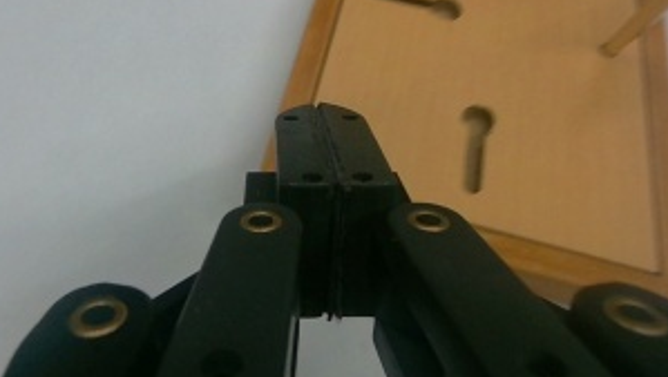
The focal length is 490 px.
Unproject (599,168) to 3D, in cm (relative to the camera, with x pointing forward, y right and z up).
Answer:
(15.6, 8.0, 0.6)

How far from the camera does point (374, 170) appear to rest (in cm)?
8.7

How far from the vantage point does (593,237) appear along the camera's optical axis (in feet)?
0.48

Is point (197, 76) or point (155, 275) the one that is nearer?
point (155, 275)

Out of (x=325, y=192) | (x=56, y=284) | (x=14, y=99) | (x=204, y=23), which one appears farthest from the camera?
(x=204, y=23)

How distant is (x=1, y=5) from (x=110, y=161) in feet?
0.28

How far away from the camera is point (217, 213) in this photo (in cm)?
15.1

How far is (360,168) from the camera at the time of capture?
8.7 cm

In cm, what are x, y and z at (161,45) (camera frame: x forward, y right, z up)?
(17.4, -6.4, 5.3)

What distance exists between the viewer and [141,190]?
15.0 cm

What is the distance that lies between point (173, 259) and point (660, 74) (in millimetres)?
173

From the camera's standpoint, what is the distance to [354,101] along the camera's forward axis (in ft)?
0.50

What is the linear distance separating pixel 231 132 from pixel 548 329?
0.12 meters

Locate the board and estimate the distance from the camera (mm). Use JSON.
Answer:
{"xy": [501, 90], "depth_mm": 163}

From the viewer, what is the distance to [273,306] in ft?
0.20

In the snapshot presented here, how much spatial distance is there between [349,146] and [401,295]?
3.1 cm

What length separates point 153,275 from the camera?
0.14 m

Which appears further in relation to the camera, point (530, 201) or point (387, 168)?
point (530, 201)
